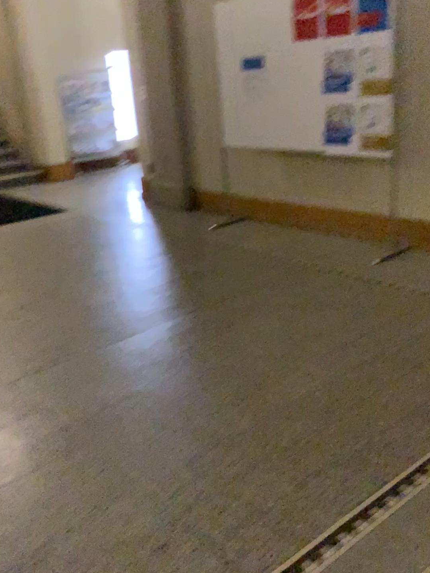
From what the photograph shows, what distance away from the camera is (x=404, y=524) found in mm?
2023

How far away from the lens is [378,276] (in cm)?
422

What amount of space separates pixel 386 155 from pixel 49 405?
2915 millimetres

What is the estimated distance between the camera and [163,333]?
3603 millimetres

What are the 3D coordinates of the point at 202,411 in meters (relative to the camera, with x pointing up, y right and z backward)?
(-0.54, -0.06, -2.77)

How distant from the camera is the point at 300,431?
2.56 meters

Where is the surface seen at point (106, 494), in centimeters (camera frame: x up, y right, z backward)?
(-74, -38, -229)

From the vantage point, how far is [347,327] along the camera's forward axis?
3.48m

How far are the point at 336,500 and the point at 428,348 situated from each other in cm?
127

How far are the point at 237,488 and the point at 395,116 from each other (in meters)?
3.16

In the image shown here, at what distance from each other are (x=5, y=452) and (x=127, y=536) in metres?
0.77

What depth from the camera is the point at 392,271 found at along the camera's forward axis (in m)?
4.30

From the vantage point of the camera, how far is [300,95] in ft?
15.9

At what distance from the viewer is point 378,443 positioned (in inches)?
96.0

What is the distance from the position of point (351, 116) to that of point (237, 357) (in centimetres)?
219

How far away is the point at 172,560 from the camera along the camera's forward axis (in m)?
1.96

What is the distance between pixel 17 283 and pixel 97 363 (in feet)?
5.89

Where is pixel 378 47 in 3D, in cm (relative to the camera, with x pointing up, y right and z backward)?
(161, 110, -415)
